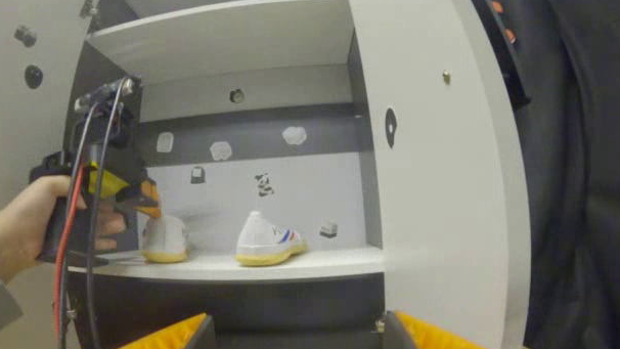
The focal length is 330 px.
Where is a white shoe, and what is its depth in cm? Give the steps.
Pixel: (267, 244)
Opposite edges: (240, 233), (287, 258)
Size in pixels = √((287 − 240)² + (258 − 233)²) = 53 px
Physical size ≈ 7.0 cm
Distance from the camera = focal length × physical size ÷ size in pixels = 330 × 7.0 ÷ 53 = 43.6 cm
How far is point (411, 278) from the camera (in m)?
0.270
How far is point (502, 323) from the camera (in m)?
0.123
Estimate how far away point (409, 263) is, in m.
0.277
